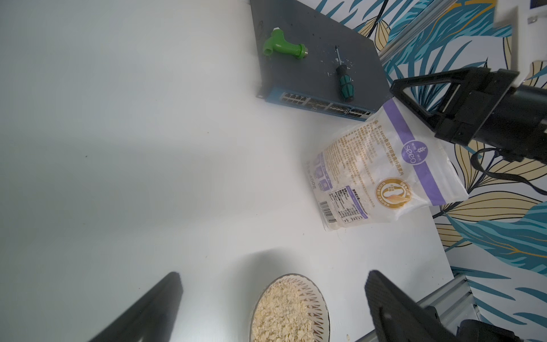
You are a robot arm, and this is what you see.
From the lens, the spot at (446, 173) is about 23.9cm away.
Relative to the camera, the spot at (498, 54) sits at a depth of 49.4cm.
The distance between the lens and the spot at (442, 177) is 24.1cm.
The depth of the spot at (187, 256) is 25.4cm.
